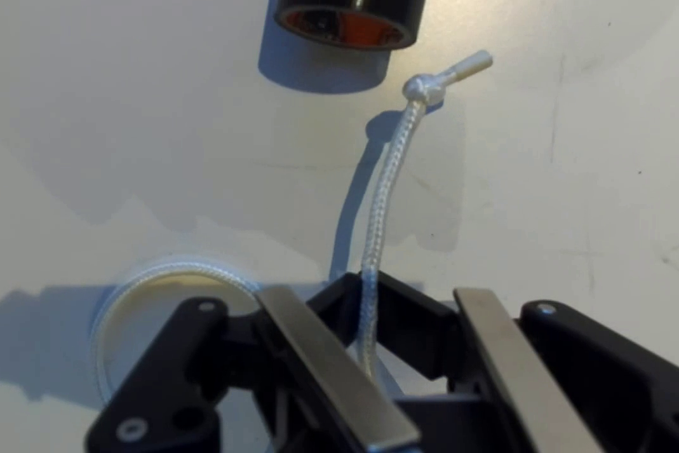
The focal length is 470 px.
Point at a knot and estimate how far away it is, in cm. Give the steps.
Pixel: (424, 88)
Edge pixels: (406, 82), (445, 95)
Apparent span = sqrt((445 - 406)^2 + (95 - 82)^2) = 41 px
True span: about 1.4 cm
Depth = focal length * true span / apparent span = 470 * 1.4 / 41 = 16.0 cm
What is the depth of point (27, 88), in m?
0.183
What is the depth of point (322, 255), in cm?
18.2
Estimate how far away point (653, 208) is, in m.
0.166
